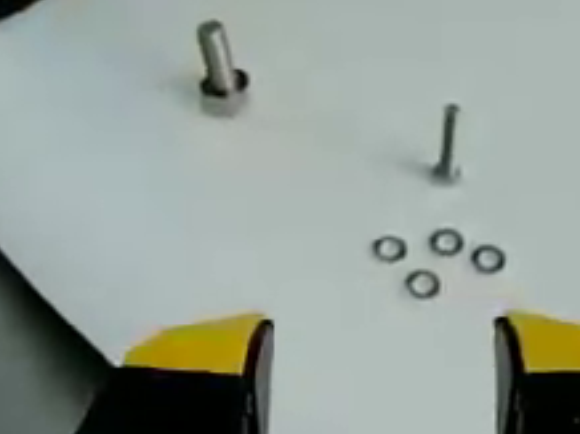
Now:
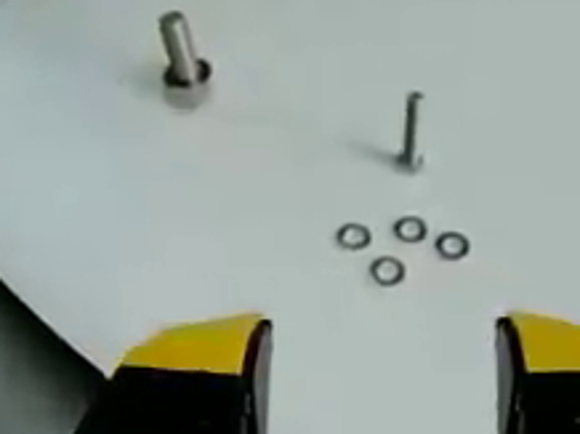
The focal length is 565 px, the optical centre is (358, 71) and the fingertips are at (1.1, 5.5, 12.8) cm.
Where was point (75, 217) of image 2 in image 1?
[110, 224]
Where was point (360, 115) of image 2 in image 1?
[397, 128]
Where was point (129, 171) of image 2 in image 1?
[164, 180]
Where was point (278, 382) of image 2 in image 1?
[283, 385]
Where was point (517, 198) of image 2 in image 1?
[552, 211]
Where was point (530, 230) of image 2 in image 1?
[565, 242]
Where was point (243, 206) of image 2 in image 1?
[278, 217]
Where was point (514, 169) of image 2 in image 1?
[551, 182]
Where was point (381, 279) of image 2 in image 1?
[416, 292]
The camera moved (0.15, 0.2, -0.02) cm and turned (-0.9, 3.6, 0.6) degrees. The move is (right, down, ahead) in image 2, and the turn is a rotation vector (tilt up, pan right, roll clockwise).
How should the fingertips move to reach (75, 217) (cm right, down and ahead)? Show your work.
Match in image 1: (110, 224)
Lens distortion: too large to triangulate
Estimated depth ≈ 30.9 cm
Right of the camera ≈ -17.5 cm
Down from the camera ≈ 9.0 cm
From the fingertips = (right, down, depth) - fingertips = (-17.5, 9.0, 30.9) - (1.1, 5.5, 12.8) = (-18.6, 3.5, 18.1) cm
Between the fingers? no
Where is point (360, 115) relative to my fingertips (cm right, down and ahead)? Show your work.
Match in image 1: (397, 128)
Lens distortion: small
Without the rotation = (397, 128) rotated by (0.9, -3.6, -0.6) degrees = (362, 119)
Disparity in y = 119 - 115 = 4 px, too small to triangulate
Estimated depth ≈ 37.2 cm
Right of the camera = (x - centre x) × depth / focal length = (360 - 358) × 37.2 / 565 = 0.1 cm
Down from the camera = (y - centre y) × depth / focal length = (115 - 71) × 37.2 / 565 = 2.9 cm
From the fingertips = (right, down, depth) - fingertips = (0.1, 2.9, 37.2) - (1.1, 5.5, 12.8) = (-1.0, -2.6, 24.4) cm
Between the fingers? no
